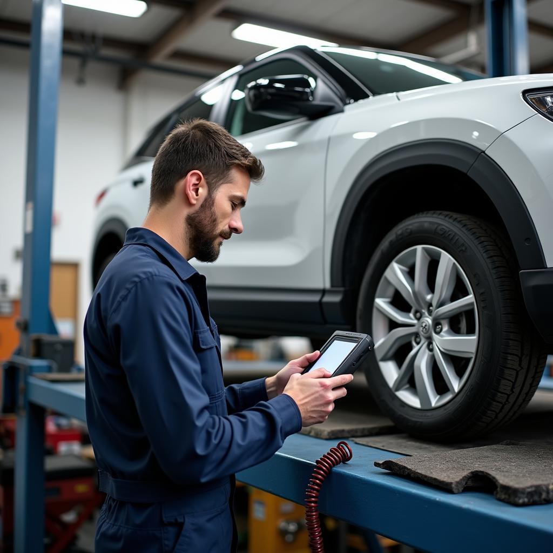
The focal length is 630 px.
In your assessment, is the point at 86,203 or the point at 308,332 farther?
the point at 86,203

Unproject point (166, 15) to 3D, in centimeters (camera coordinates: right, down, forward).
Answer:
(-168, -400, 969)

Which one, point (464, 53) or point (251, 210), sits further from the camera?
point (464, 53)

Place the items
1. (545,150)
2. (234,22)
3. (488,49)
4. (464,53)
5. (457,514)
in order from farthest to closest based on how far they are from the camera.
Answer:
(234,22) > (464,53) > (488,49) > (545,150) > (457,514)

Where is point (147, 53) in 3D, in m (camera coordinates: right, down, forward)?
(-2.21, -3.83, 10.86)

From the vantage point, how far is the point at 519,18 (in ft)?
10.8

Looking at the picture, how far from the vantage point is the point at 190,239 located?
4.57 ft

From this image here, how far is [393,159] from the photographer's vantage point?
1.88 metres

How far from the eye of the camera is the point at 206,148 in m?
1.37

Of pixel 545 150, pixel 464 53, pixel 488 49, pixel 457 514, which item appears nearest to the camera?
pixel 457 514

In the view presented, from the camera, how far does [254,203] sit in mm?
2459

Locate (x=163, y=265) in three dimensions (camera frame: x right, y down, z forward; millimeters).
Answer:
(-222, -21, 1239)

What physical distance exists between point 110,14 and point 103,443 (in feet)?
31.6

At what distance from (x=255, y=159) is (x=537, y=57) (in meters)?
11.0

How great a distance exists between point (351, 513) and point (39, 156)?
2705 mm

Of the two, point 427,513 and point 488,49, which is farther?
point 488,49

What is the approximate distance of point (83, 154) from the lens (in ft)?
36.2

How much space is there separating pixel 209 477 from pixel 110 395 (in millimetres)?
263

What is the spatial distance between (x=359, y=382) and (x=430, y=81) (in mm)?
1579

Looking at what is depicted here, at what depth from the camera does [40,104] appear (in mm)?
3359

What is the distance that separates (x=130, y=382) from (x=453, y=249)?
93cm

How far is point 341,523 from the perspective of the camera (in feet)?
15.4

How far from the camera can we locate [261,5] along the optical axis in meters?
9.13
